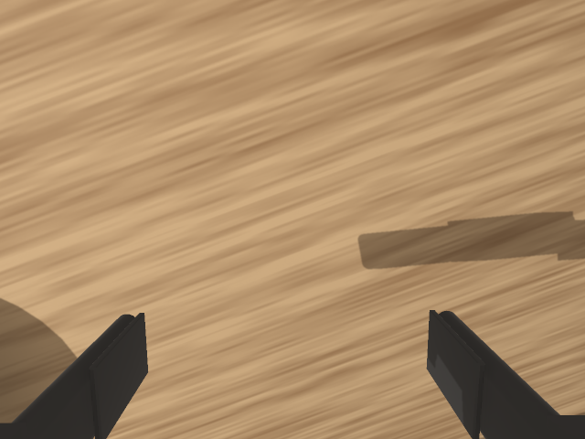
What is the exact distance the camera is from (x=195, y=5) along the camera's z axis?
16.5 cm

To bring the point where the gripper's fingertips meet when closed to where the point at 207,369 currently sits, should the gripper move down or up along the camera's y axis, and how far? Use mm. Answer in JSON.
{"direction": "down", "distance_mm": 46}

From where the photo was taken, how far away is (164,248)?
0.20 meters

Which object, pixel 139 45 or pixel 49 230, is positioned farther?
pixel 49 230

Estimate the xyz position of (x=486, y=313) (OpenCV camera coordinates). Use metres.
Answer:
(0.112, 0.054, 0.238)

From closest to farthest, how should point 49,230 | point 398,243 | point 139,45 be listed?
point 139,45 < point 49,230 < point 398,243

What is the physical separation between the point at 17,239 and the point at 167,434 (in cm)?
13.8

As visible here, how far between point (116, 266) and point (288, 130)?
105 mm

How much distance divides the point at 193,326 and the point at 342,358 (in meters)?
0.09

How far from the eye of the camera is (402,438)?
266 millimetres

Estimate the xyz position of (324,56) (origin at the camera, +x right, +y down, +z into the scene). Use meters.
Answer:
(0.014, -0.070, 0.178)

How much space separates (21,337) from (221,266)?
10.6cm

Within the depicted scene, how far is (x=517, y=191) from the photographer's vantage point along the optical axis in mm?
213

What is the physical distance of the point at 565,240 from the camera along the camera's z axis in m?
0.23

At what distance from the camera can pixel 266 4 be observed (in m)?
0.17

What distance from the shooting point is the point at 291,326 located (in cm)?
22.5

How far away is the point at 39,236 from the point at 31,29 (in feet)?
0.29

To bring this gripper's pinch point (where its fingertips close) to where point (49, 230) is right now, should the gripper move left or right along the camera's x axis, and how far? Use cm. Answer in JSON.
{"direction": "left", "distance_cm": 11.0}

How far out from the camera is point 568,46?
18.9cm

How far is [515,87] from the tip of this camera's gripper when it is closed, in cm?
15.9

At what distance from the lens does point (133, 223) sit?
19.3 centimetres

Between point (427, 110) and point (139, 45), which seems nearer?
point (139, 45)

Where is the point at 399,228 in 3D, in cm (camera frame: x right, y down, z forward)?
(5.5, 0.4, 21.2)

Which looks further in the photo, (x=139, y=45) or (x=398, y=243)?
(x=398, y=243)

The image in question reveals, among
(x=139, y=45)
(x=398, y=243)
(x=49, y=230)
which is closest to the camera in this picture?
(x=139, y=45)

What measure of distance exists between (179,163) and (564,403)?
0.29 meters

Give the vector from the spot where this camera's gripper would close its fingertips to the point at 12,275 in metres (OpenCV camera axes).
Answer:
(-0.130, -0.010, 0.069)
